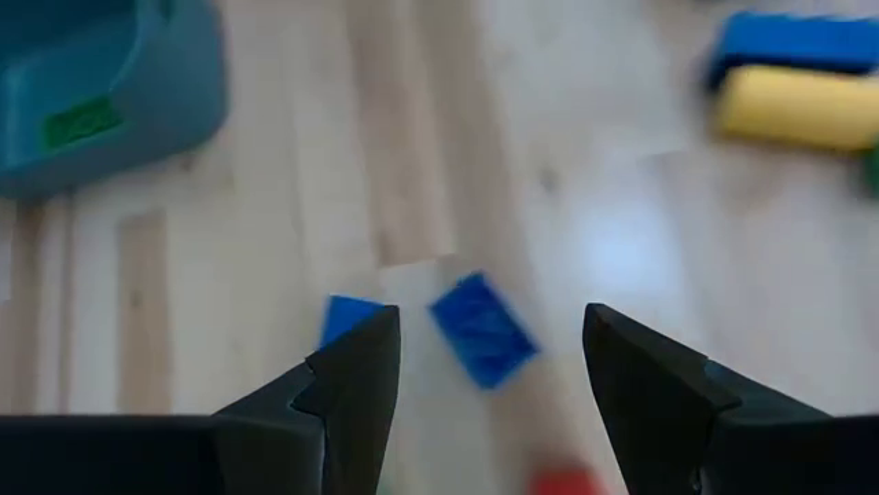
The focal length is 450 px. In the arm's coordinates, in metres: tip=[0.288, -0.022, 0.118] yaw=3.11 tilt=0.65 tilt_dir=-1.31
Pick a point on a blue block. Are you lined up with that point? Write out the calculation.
Blue block: pixel (481, 327)
Where the gripper would land if lowered vertically: (515, 346)
Offset right in the picture: about -0.015 m
Offset up in the picture: about 0.009 m
Picture right, in the arm's axes = (cos(yaw), sin(yaw)) = (cos(3.11), sin(3.11)) = (-1.000, 0.032)
Picture up, in the arm's axes = (-sin(yaw), cos(yaw)) = (-0.032, -1.000)
Move = offset right * picture right + offset up * picture up = -0.015 * (-1.000, 0.032) + 0.009 * (-0.032, -1.000) = (0.015, -0.009) m
Goal = tip + move = (0.288, -0.022) + (0.015, -0.009) = (0.303, -0.031) m
Distance to move = sqrt(0.015^2 + (-0.009)^2) = 0.017 m
Lined up (within 0.02 m)? 0.017 < 0.02, so yes
